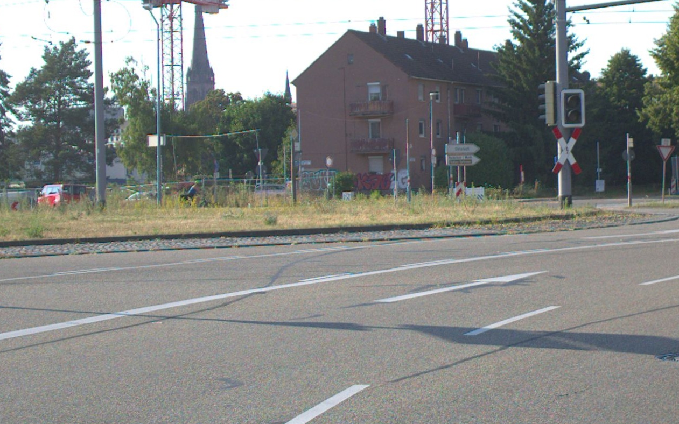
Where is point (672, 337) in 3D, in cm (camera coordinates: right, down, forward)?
(292, 109, 1612)

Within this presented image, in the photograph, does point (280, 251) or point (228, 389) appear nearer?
point (228, 389)

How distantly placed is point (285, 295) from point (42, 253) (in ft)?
31.8

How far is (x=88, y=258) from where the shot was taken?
28825 millimetres

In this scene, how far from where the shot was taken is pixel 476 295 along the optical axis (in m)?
20.8

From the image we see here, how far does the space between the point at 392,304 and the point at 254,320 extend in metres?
2.11

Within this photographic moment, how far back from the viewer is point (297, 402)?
12.2 meters

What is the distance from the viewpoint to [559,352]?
48.8 feet

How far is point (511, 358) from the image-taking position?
14534 millimetres

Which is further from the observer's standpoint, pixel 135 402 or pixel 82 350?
pixel 82 350

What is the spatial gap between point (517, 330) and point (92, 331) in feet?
12.9

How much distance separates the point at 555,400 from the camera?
12.0 metres

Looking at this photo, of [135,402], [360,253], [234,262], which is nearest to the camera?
[135,402]

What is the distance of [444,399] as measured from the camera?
1208 centimetres

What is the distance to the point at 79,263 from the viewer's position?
2719cm

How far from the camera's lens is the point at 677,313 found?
18414 millimetres

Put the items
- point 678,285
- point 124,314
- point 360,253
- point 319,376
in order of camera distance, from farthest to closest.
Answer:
1. point 360,253
2. point 678,285
3. point 124,314
4. point 319,376

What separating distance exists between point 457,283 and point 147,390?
10.5m

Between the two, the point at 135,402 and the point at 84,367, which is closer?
the point at 135,402

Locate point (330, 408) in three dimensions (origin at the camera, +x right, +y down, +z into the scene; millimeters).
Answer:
(-57, 1222, 11545)

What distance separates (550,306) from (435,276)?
4.63 meters

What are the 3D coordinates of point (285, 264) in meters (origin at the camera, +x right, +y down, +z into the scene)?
(-0.79, 0.75, 26.71)

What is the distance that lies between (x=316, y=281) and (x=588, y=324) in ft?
21.4
